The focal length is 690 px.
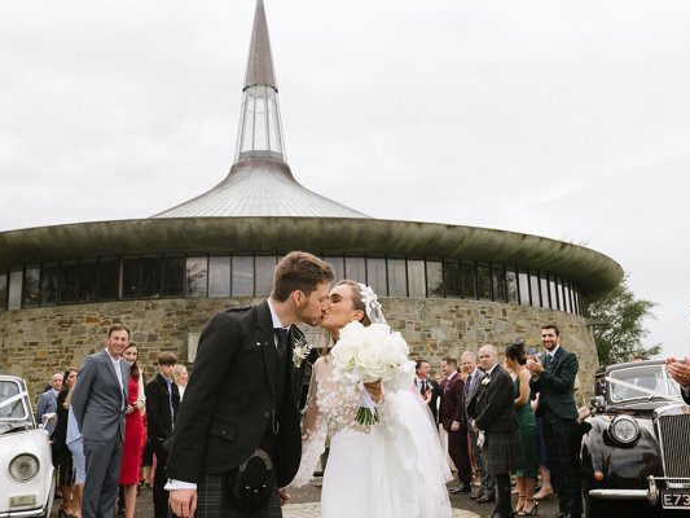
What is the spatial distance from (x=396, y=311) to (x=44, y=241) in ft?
34.7

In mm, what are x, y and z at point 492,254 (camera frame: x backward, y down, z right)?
(-22300, -145, 4731)

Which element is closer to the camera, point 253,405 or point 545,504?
point 253,405

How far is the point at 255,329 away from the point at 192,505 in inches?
33.3

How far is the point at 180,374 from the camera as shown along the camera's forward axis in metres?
10.0

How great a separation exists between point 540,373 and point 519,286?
51.0ft

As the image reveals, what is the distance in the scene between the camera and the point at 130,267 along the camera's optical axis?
20.7 meters

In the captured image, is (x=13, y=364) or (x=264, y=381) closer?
(x=264, y=381)

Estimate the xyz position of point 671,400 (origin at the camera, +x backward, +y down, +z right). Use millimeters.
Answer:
(-7482, 1521, 3499)

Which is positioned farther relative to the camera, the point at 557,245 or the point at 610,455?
the point at 557,245

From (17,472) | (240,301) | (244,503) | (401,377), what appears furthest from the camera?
(240,301)

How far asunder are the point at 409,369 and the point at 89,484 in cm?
412

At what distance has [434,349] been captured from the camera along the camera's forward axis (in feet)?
66.9

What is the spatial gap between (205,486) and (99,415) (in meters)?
4.27

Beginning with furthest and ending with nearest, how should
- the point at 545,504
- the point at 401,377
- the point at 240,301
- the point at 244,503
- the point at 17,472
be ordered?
1. the point at 240,301
2. the point at 545,504
3. the point at 17,472
4. the point at 401,377
5. the point at 244,503

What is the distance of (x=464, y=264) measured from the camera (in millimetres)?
22353

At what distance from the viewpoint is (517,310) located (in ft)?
74.6

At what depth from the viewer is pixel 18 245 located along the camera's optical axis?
2067cm

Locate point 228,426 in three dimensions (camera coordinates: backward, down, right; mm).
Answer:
(-3192, 772, -537)

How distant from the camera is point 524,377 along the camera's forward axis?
8.94 metres

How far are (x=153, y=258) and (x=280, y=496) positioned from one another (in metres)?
18.0

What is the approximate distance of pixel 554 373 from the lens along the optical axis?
8276 millimetres

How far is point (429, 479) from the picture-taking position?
461 cm
